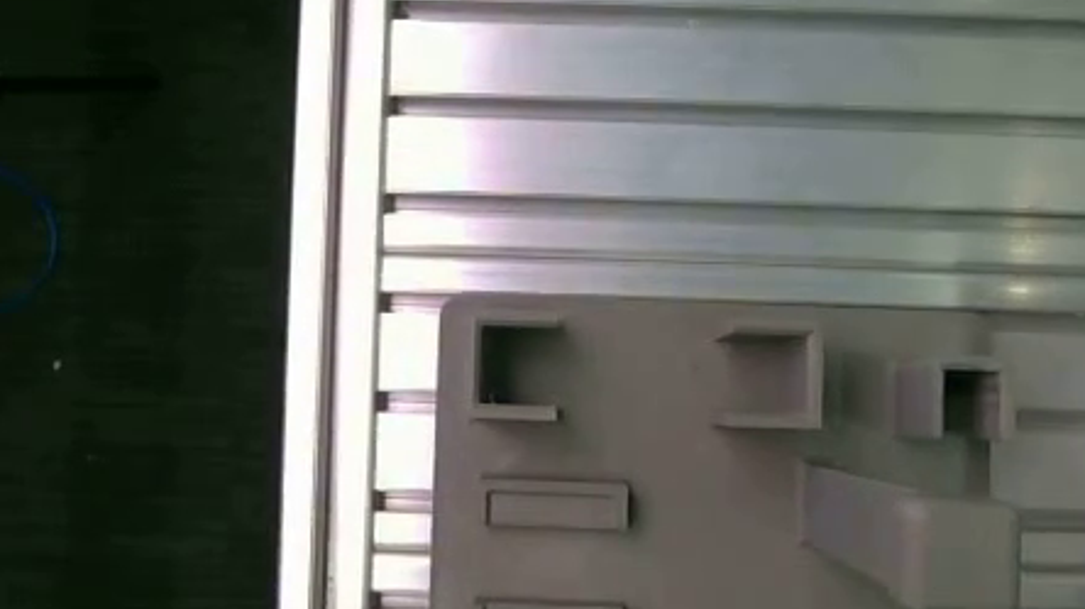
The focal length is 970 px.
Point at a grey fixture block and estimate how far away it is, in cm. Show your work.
Pixel: (939, 553)
Edge pixels: (893, 599), (916, 491)
Span in the image = sqrt((916 - 893)**2 + (599 - 491)**2) = 110 px
True span ~ 2.9 cm
Depth = focal length * true span / span in the image = 970 * 2.9 / 110 = 25.6 cm
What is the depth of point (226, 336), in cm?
123.6
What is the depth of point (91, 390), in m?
1.24
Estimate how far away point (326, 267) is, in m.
0.39
